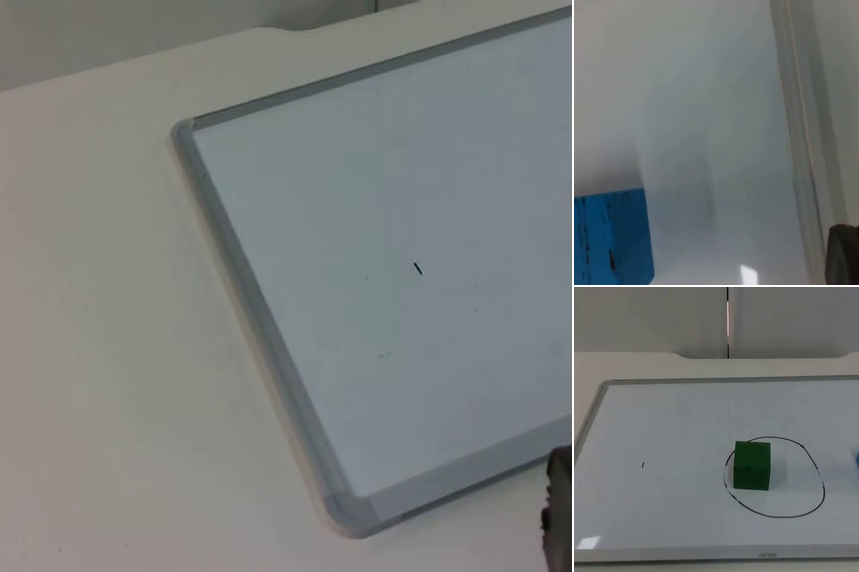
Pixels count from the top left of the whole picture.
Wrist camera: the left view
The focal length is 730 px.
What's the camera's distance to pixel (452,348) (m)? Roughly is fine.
0.45 m
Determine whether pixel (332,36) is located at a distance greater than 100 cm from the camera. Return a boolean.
false
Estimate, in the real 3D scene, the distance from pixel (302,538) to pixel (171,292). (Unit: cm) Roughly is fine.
20 cm
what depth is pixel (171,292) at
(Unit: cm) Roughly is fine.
51 cm
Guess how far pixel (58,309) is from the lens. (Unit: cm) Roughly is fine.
51 cm
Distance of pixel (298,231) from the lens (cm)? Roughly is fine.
53 cm
